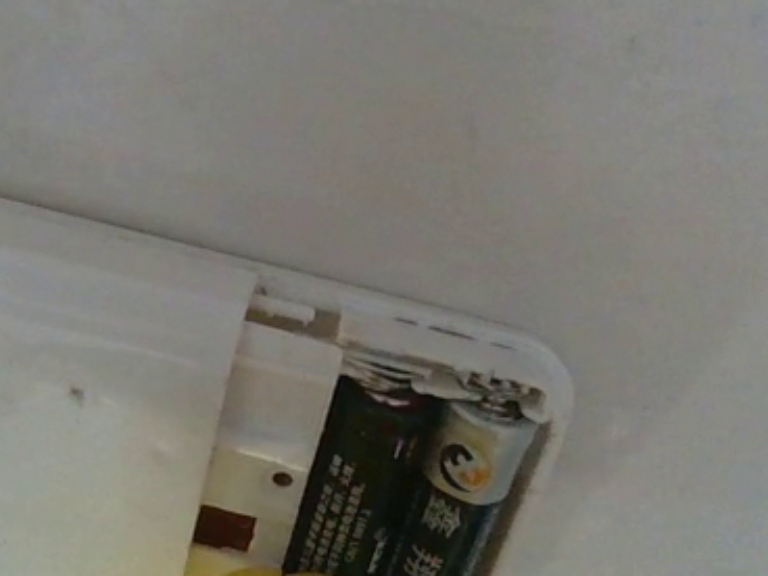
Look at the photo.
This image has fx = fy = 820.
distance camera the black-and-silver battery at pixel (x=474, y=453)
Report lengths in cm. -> The black-and-silver battery at pixel (x=474, y=453) is at a depth of 8.1 cm.
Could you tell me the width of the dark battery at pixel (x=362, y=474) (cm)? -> To grasp the dark battery at pixel (x=362, y=474), the gripper must open about 1.1 cm.
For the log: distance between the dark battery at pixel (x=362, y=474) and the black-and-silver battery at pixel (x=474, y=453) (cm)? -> A string stretched from the dark battery at pixel (x=362, y=474) to the black-and-silver battery at pixel (x=474, y=453) would measure 1.1 cm.
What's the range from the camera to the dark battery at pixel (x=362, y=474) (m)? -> Measured from the camera, the dark battery at pixel (x=362, y=474) is 0.083 m away.
